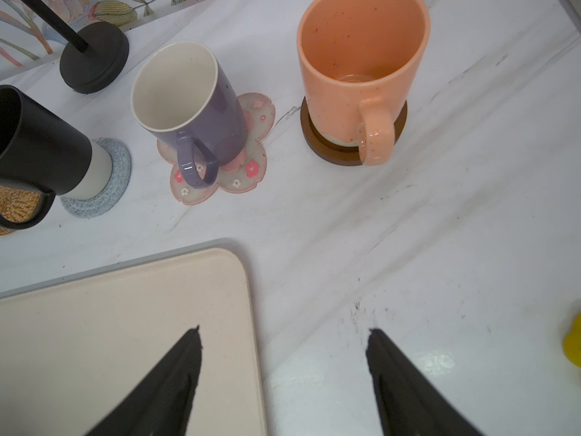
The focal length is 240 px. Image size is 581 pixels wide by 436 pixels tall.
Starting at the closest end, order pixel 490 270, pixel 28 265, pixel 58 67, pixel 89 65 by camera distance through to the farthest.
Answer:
pixel 490 270, pixel 28 265, pixel 89 65, pixel 58 67

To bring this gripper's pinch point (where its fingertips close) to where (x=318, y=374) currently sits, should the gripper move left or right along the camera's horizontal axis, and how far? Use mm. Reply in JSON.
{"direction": "right", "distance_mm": 28}

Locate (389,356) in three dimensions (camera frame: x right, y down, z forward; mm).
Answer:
(31, 41, 81)

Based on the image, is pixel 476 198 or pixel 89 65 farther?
pixel 89 65

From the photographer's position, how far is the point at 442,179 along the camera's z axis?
0.235 meters

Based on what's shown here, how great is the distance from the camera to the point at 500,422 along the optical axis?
194 mm

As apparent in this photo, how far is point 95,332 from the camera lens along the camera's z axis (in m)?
0.266

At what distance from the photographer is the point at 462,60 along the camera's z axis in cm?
25.5

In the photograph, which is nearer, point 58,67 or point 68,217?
point 68,217

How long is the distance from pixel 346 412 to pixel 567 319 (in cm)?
18.3

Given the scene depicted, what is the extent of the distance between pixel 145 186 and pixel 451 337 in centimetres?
35.0

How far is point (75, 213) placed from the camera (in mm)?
302

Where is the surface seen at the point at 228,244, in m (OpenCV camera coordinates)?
(-0.068, 0.026, 0.261)

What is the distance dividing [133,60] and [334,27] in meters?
0.317

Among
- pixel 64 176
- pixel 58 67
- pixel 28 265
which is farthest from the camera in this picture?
pixel 58 67

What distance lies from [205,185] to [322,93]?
5.00 inches

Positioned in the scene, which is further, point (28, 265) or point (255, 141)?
point (28, 265)

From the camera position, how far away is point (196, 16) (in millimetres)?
342

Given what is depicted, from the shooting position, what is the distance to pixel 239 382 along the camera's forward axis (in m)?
0.229

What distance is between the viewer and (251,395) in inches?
8.88

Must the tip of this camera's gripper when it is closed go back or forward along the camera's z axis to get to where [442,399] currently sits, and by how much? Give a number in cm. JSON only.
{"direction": "back", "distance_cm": 3.1}

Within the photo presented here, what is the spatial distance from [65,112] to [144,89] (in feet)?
0.805

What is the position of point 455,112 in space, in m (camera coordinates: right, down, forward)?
(0.164, -0.099, 0.245)

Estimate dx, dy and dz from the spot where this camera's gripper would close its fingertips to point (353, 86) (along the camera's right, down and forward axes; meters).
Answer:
(0.045, -0.127, 0.062)

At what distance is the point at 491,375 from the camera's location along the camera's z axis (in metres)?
0.200

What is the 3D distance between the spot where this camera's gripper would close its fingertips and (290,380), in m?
0.156

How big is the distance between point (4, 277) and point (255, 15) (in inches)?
18.24
